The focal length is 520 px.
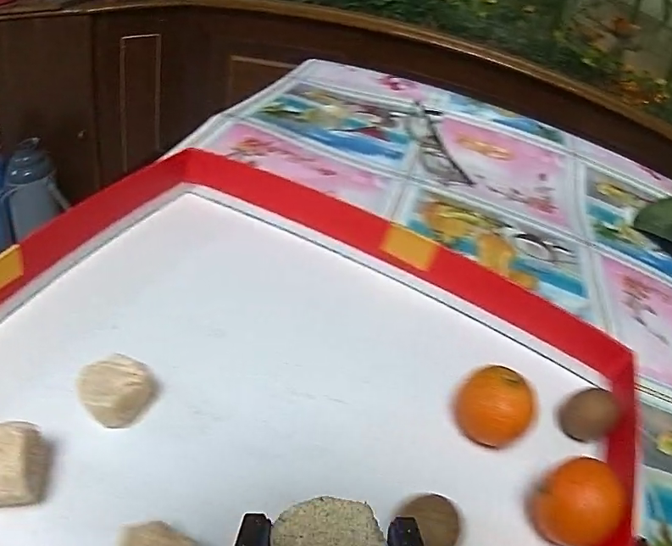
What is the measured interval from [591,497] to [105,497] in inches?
6.14

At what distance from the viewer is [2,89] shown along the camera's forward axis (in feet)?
4.02

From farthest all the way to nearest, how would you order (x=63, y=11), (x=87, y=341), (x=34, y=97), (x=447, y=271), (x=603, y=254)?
(x=34, y=97)
(x=63, y=11)
(x=603, y=254)
(x=447, y=271)
(x=87, y=341)

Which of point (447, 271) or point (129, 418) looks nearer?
point (129, 418)

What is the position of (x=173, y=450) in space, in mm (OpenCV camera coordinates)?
(-53, 56, 156)

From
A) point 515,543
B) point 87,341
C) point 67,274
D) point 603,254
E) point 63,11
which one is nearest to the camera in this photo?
point 515,543

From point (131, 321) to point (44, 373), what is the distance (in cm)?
4.2

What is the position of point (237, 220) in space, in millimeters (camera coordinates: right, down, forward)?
(-51, -28, 270)

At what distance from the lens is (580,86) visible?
1050 millimetres

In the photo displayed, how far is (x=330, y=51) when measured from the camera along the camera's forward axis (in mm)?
1150

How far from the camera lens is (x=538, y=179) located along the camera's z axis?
429mm

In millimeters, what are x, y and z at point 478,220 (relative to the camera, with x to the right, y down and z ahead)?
(95, -38, 344)

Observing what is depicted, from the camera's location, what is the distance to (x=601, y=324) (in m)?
0.28

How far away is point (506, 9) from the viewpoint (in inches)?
42.49

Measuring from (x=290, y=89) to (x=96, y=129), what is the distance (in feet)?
3.25

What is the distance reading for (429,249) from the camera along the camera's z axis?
0.806ft

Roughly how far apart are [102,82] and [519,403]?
1320mm

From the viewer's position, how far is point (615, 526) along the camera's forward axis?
5.68 inches

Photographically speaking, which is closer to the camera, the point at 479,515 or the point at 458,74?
the point at 479,515

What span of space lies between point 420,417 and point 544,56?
3.812 feet

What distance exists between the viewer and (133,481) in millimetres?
144

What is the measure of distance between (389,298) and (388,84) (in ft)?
1.13
